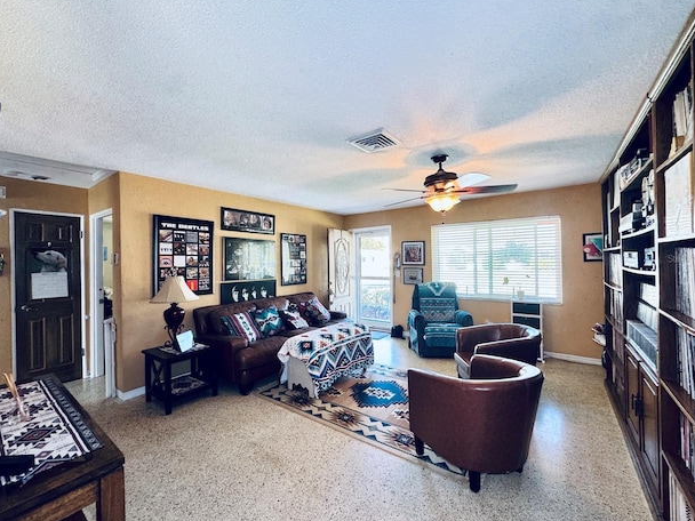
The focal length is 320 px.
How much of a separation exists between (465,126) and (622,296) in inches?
81.9

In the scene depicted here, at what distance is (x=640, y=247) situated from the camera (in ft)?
8.89

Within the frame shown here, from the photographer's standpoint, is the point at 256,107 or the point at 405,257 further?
the point at 405,257

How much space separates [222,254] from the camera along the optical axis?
446 centimetres

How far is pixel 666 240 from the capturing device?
162cm

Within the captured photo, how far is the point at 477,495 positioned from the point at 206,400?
272cm

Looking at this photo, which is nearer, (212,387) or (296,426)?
(296,426)

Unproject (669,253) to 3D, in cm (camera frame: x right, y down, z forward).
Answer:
(171, -4, 172)

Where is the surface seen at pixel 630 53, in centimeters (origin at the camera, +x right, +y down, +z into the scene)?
(141, -104, 161)

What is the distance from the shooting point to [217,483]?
2155mm

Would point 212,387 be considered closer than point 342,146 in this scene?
No

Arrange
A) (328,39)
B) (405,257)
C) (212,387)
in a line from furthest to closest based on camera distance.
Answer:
(405,257)
(212,387)
(328,39)

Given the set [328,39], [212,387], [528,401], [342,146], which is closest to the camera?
[328,39]

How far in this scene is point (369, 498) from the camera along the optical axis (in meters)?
2.02

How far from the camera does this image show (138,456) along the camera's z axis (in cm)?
246

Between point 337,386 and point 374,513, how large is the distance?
1891 mm

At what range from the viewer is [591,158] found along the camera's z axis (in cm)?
325

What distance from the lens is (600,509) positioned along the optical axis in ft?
6.29

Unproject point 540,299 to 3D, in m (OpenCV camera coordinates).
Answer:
(2.83, 0.58, 4.75)

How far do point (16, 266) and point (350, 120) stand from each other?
419 centimetres

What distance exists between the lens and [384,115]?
7.23ft

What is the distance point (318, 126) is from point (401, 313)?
445cm

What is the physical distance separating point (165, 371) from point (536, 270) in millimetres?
4976
